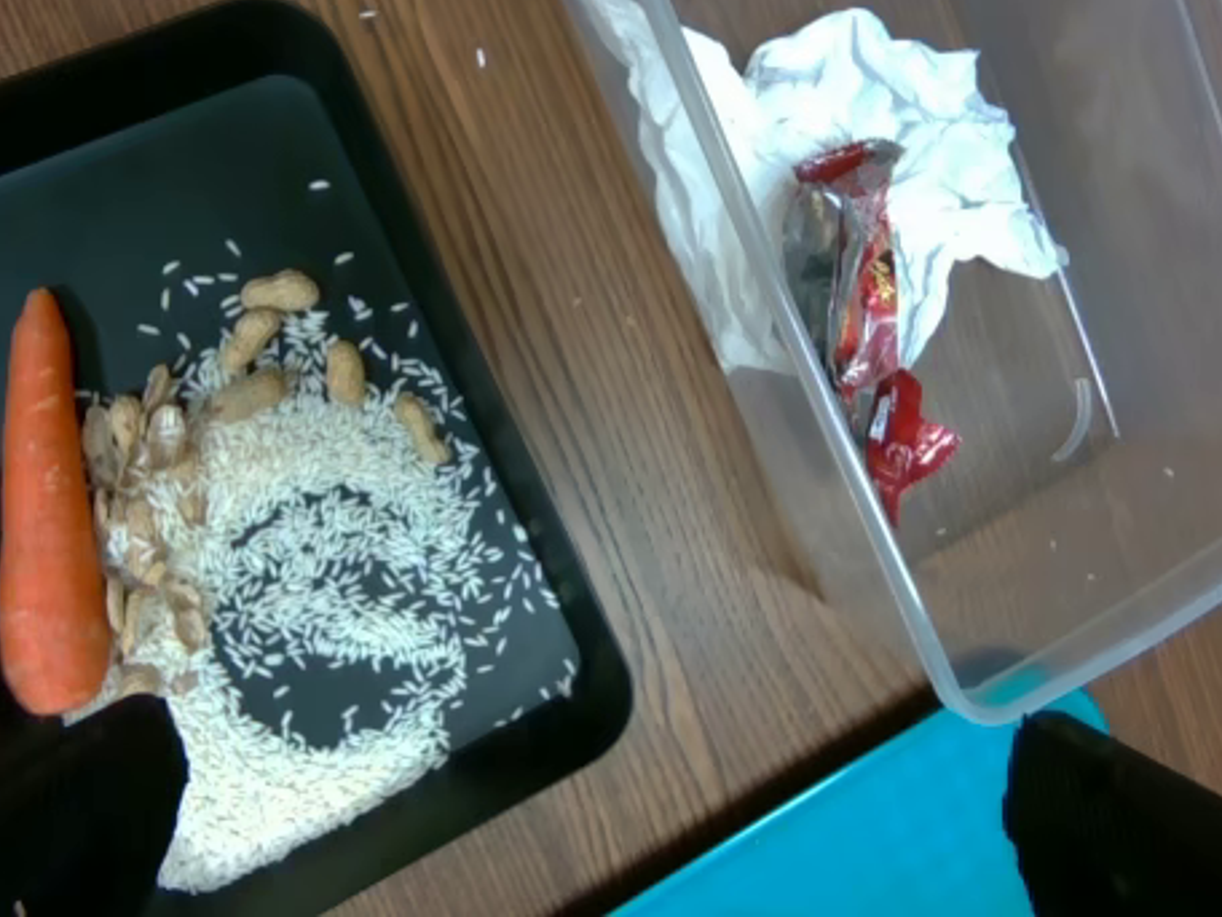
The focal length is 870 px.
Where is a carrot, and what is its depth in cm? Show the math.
Pixel: (54, 636)
Endpoints: (22, 311), (62, 711)
Span in the image = √((62 - 22)² + (711 - 311)²) = 402 px
Actual span ≈ 12.8 cm
Depth = focal length · actual span / span in the image = 870 · 12.8 / 402 = 27.7 cm
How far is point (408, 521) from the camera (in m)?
0.318
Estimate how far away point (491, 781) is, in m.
0.317
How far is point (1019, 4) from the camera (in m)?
0.350
